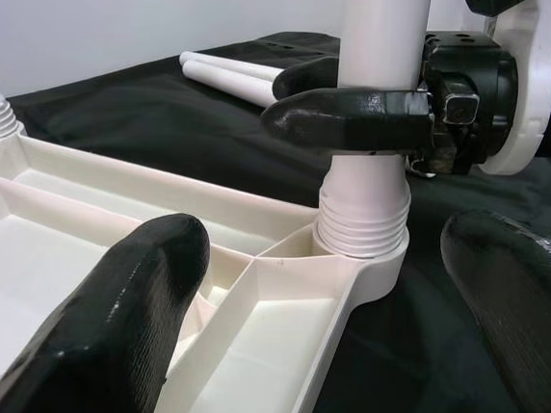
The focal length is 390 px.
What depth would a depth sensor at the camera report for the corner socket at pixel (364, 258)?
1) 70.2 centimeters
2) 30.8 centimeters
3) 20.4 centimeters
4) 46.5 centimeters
3
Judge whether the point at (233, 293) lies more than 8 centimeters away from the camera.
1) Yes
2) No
1
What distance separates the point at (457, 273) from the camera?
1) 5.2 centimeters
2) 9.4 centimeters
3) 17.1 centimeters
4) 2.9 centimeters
2
